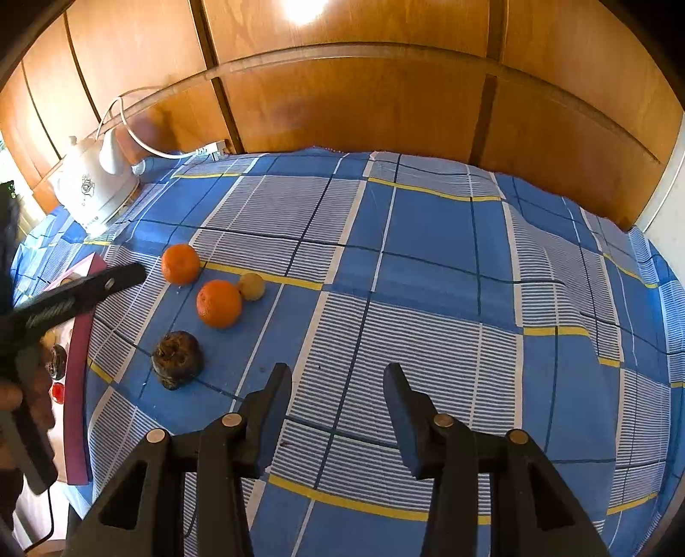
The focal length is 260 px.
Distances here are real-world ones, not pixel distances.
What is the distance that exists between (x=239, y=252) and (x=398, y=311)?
0.16 metres

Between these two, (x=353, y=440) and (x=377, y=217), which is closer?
(x=353, y=440)

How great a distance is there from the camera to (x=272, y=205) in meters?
0.28

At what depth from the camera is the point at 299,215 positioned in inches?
10.56

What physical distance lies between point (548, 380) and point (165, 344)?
30.9 centimetres

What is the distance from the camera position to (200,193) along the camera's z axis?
0.32 m

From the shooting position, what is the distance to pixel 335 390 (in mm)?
176

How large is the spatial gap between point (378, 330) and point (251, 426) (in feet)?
0.45

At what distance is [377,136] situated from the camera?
31.9 cm

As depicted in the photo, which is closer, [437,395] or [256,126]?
[437,395]

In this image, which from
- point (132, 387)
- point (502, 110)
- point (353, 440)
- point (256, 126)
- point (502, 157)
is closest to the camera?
point (353, 440)

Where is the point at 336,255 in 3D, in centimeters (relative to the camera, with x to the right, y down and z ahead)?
(-0.1, -4.0, 23.6)

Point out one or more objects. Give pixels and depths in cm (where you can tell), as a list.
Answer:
- small yellow fruit (251, 286): 21.0 cm
- dark brown wrinkled fruit (178, 359): 17.3 cm
- white kettle (96, 189)

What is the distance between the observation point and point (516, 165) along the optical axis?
28.2 centimetres

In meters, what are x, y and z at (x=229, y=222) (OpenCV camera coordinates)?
(-0.123, -0.089, 0.275)

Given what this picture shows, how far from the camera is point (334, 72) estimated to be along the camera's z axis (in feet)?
0.81

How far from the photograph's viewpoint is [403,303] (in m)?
0.21

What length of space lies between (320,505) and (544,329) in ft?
0.72
